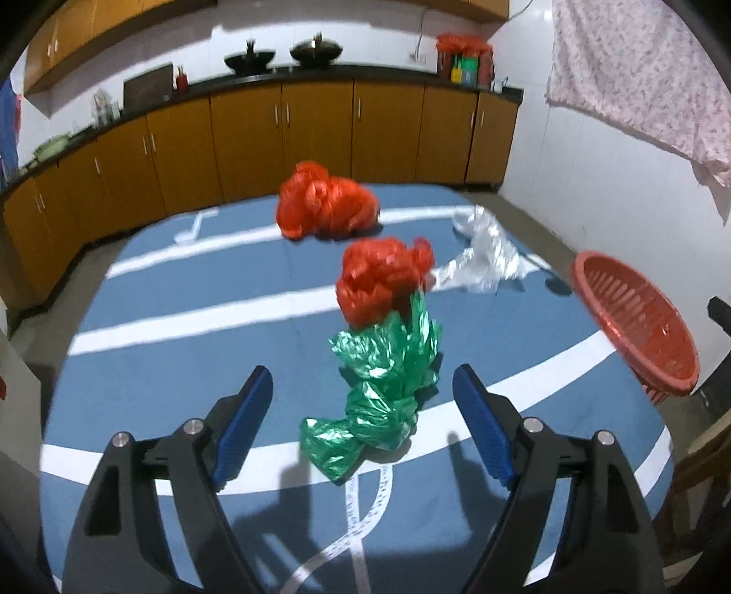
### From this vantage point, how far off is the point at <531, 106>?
128.2 centimeters

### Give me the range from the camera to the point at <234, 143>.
120.3 centimeters

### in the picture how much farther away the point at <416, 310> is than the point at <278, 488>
4.6 centimeters

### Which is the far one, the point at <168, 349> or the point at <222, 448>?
the point at <168, 349>

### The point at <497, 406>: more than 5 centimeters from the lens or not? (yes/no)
yes

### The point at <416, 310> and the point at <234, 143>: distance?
150.8 centimeters

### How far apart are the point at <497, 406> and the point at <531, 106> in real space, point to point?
207.4 centimeters

